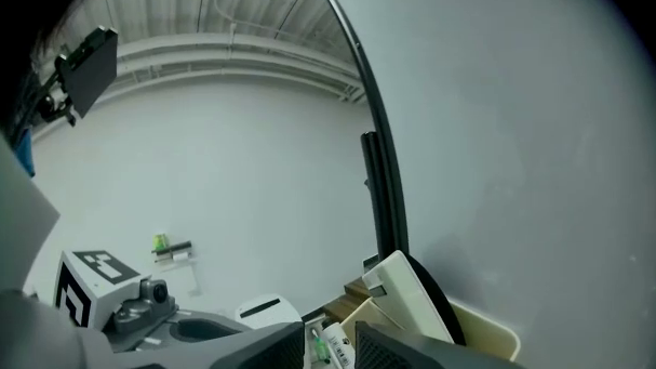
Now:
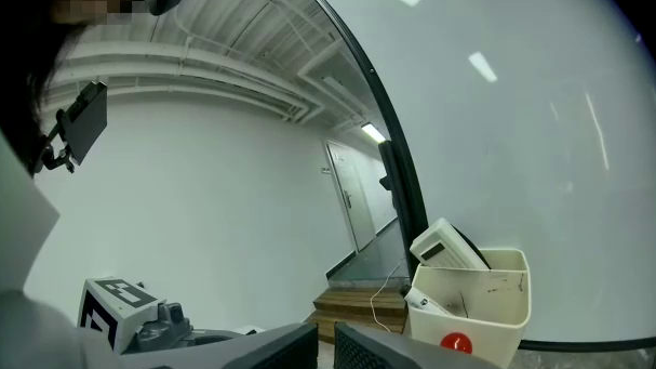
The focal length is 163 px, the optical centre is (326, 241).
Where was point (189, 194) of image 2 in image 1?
[240, 169]
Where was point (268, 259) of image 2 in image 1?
[307, 237]
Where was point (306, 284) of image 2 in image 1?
[341, 267]
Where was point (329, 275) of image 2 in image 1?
[366, 263]
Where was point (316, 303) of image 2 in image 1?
[346, 288]
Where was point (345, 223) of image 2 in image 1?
hidden
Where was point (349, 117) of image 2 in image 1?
hidden
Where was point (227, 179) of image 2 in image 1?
[277, 157]
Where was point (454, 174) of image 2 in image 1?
[446, 182]
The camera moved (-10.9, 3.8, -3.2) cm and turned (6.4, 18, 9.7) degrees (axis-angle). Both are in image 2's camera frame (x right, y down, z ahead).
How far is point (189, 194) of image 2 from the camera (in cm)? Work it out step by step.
Same point in image 1: (240, 169)
Lens distortion: too large to triangulate
Depth by eye: about 97.0 cm
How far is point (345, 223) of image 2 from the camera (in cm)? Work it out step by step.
Same point in image 1: hidden, so can't triangulate
Depth by eye: about 262.5 cm
